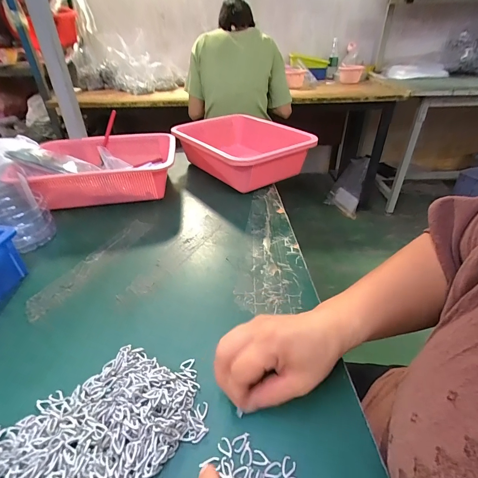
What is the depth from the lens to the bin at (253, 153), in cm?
70.3
